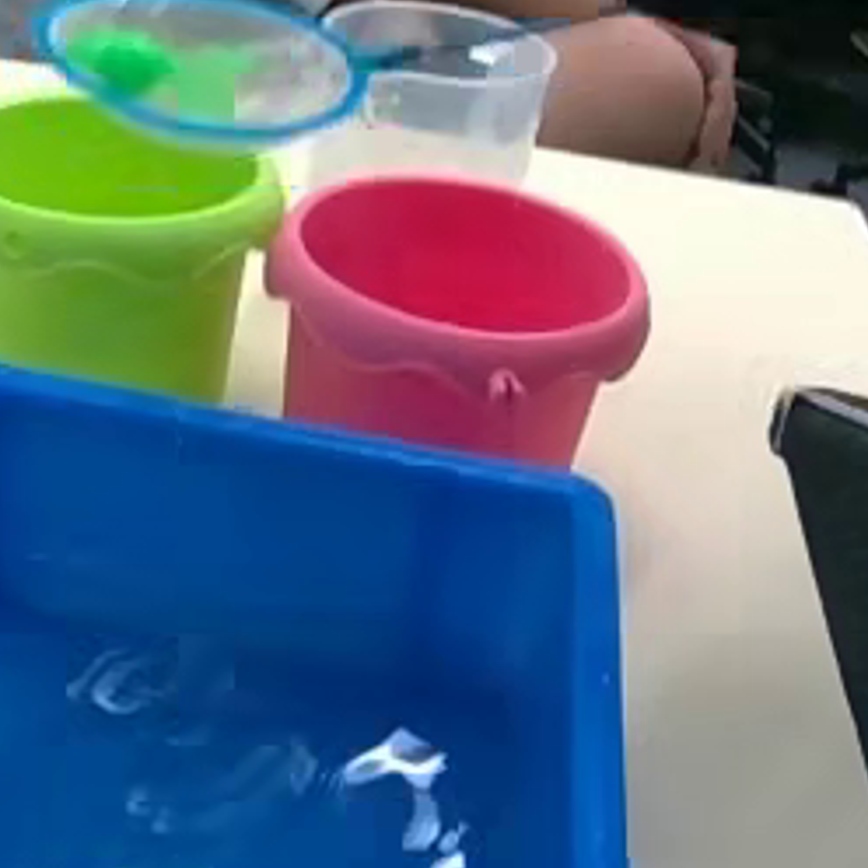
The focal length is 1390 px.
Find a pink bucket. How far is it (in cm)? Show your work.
Position in the image: (505, 344)
Endpoints: (267, 280), (643, 347)
Size in the image = √((643 - 267)² + (347 - 280)²) = 382 px
True size ≈ 11.5 cm
Distance from the camera = focal length × true size / size in the image = 1390 × 11.5 / 382 = 41.8 cm
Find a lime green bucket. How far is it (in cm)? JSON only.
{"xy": [99, 239], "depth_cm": 42.0}
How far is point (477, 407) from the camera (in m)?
0.394
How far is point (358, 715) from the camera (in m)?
0.355
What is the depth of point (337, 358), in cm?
41.2
